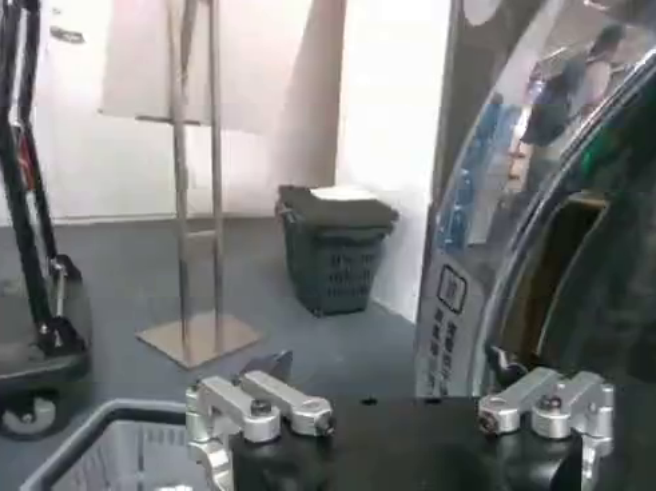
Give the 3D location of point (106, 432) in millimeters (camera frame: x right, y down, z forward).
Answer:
(-324, 276, 665)

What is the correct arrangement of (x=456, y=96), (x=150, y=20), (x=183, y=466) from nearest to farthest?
(x=456, y=96) → (x=183, y=466) → (x=150, y=20)

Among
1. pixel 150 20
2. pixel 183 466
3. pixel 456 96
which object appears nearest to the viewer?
pixel 456 96

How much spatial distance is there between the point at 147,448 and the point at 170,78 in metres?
0.920

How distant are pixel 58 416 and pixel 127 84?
2.622 ft

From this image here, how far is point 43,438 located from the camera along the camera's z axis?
91.2 cm

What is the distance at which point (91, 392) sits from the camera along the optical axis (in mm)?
1070

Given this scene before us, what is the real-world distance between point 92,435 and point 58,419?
0.386 meters

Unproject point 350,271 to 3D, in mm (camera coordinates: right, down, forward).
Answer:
(82, 89, 1490)

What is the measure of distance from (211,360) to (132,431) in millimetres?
553

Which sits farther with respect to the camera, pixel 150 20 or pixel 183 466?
pixel 150 20

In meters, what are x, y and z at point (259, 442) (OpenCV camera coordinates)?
(-0.019, 0.057, 0.127)

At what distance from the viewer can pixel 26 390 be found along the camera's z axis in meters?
0.872

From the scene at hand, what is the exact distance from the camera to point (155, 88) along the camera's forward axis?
46.96 inches

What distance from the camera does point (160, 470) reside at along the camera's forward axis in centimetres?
68.0

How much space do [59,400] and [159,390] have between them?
0.200m

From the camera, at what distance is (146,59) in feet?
3.813

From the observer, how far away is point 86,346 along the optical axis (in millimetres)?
918

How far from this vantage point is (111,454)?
66.9 centimetres

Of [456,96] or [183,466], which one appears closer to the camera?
[456,96]

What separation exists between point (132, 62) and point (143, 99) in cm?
9.1

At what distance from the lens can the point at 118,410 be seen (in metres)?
0.677
